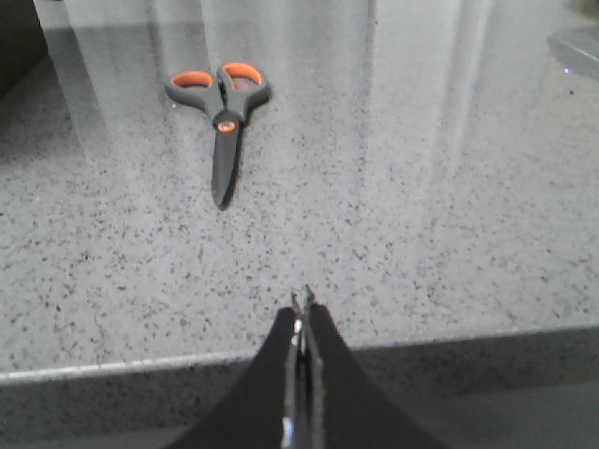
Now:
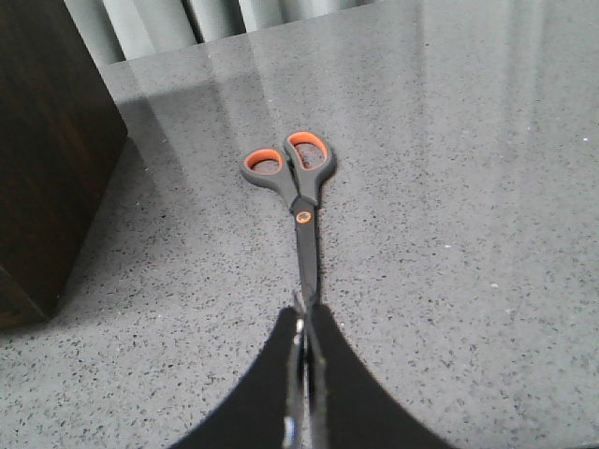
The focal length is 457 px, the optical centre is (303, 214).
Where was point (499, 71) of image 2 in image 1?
[442, 46]
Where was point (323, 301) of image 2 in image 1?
[234, 199]
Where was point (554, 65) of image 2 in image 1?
[494, 47]
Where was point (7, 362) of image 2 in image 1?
out of view
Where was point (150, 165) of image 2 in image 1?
[63, 77]
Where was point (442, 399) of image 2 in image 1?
[349, 285]
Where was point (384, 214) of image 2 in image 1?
[313, 137]
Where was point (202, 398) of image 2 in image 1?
[69, 274]
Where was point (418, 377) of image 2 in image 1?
[327, 266]
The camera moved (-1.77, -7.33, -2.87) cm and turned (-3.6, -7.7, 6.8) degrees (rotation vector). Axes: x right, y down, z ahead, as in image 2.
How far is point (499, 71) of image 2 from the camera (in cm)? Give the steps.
Same point in image 1: (442, 46)
Lens distortion: small
Corrected for the turn = (442, 46) rotated by (3.6, 7.7, -6.8) degrees = (492, -17)
Disparity in y = -17 - 71 = -88 px
Pixels from centre = -17 - 214 = -231 px
Depth = (focal length · move down - pixels from centre · move ahead) / disparity = (457 · (-7.33) - (-231) · (-2.87)) / (-88) = (-3349.81 - 662.97) / (-88) = -4012.78 / (-88) = 45.6 cm
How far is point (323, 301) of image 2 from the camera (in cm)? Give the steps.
Same point in image 1: (234, 199)
Lens distortion: small
Corrected for the turn = (234, 199) rotated by (3.6, 7.7, -6.8) degrees = (293, 175)
Disparity in y = 175 - 301 = -126 px
Pixels from centre = 175 - 214 = -39 px
Depth = (focal length · move down - pixels from centre · move ahead) / disparity = (457 · (-7.33) - (-39) · (-2.87)) / (-126) = (-3349.81 - 111.93) / (-126) = -3461.74 / (-126) = 27.5 cm
